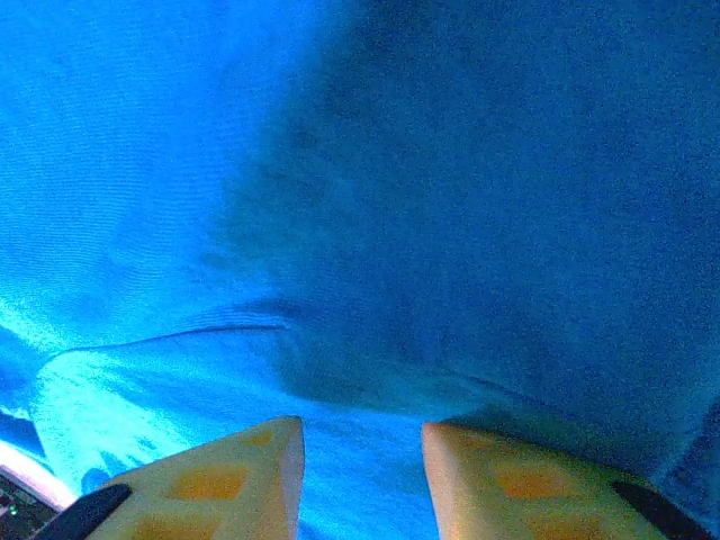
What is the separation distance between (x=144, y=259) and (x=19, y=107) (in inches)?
1.42

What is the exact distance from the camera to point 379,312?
76mm

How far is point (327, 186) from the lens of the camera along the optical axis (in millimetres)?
66

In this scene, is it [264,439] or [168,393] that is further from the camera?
[168,393]

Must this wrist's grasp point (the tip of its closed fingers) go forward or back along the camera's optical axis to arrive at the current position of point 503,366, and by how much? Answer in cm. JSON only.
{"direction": "back", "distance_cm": 2.2}

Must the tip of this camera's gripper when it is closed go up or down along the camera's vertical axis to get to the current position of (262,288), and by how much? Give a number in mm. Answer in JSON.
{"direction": "up", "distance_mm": 32}

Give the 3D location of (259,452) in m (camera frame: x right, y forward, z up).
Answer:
(-0.017, 0.073, -0.030)

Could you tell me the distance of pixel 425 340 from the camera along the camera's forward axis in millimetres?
74

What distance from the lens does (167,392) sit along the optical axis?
0.12 m

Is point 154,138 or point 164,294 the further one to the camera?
point 164,294

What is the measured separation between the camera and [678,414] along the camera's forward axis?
0.200 ft

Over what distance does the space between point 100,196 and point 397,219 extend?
0.208 feet

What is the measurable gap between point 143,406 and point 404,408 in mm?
86

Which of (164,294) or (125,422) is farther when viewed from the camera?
(125,422)

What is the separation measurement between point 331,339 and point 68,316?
0.263 feet

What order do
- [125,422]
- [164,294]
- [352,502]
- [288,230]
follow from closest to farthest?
[288,230] → [164,294] → [352,502] → [125,422]

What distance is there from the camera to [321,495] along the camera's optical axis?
11.9 cm

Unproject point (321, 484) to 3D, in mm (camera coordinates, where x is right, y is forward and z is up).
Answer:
(-11, 116, -56)

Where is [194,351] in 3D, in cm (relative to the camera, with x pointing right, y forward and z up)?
(-3.9, 10.2, -1.8)

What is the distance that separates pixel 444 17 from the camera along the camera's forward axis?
4.7 cm

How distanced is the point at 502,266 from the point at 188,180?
2.10 inches

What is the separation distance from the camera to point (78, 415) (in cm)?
15.2

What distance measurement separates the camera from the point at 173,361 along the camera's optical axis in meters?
0.11

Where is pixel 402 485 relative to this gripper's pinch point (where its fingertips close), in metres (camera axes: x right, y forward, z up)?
(0.008, 0.010, -0.015)

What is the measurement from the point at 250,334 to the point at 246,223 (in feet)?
0.09

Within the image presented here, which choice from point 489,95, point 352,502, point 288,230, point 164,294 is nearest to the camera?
point 489,95

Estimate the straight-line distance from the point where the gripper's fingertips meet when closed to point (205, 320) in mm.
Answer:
44
